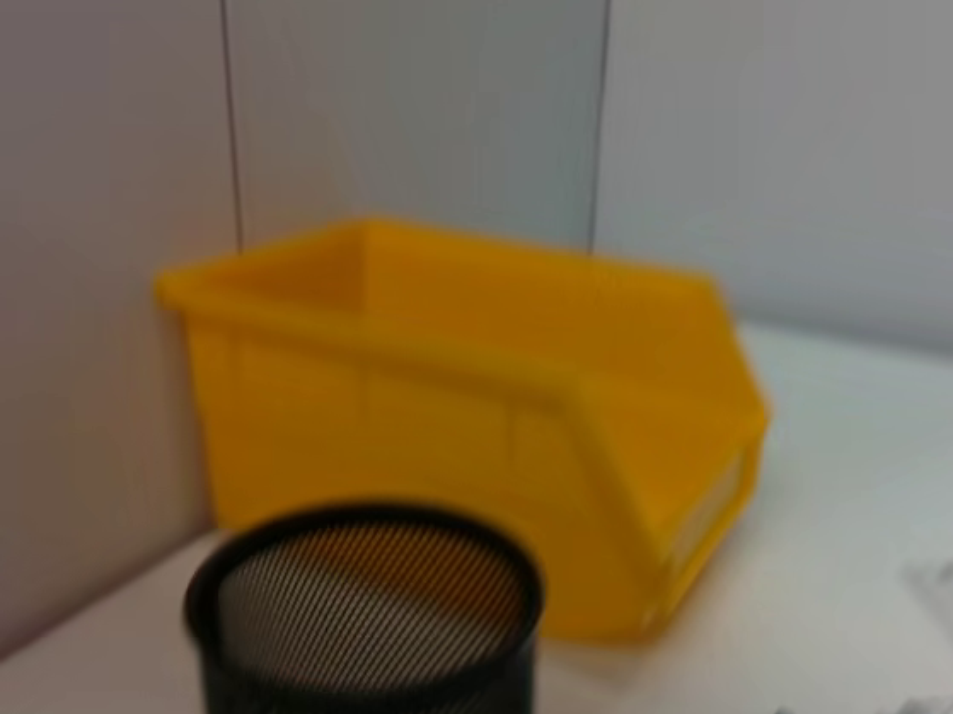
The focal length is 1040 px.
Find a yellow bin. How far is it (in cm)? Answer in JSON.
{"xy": [566, 399], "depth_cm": 33.9}
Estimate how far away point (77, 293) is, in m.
0.374
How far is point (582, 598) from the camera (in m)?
0.376
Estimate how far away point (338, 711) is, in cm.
21.2
